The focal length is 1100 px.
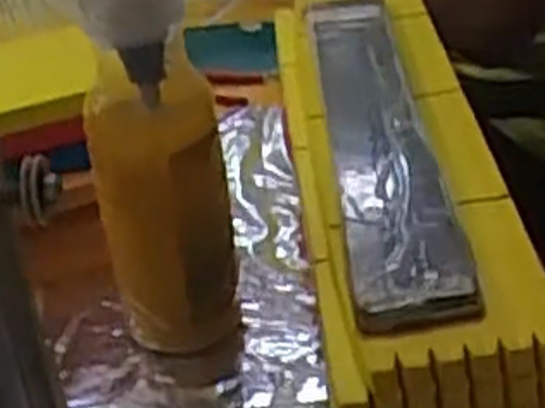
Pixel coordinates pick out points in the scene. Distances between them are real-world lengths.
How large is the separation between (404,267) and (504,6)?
1.628 ft

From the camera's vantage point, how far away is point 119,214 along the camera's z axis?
443mm

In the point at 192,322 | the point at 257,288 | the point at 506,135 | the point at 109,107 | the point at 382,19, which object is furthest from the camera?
the point at 506,135

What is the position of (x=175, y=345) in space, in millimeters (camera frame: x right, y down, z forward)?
(-43, 62, 478)

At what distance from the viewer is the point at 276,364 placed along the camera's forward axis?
473 mm

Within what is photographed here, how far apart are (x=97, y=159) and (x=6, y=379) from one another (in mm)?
119

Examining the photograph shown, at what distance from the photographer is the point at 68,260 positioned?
1.746ft

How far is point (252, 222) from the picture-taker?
565mm

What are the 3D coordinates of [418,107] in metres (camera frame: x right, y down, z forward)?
(0.070, -0.046, 0.523)

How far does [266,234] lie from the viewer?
0.552 m

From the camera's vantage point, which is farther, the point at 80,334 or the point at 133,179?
the point at 80,334

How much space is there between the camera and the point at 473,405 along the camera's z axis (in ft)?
1.233

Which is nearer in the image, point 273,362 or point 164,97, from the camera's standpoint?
point 164,97

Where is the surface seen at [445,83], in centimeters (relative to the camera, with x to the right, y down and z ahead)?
(8.3, -5.8, 52.3)

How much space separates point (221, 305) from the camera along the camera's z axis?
477 mm

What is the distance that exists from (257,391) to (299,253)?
0.332 feet

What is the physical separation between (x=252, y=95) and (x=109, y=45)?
0.958 ft

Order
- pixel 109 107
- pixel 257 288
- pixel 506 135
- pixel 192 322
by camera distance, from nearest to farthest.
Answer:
pixel 109 107 < pixel 192 322 < pixel 257 288 < pixel 506 135

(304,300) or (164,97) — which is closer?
(164,97)

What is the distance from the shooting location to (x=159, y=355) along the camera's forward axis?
0.482 m

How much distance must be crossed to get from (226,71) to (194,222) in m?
0.290

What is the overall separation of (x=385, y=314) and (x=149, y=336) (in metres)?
0.150

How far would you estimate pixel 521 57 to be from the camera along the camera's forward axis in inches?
35.75
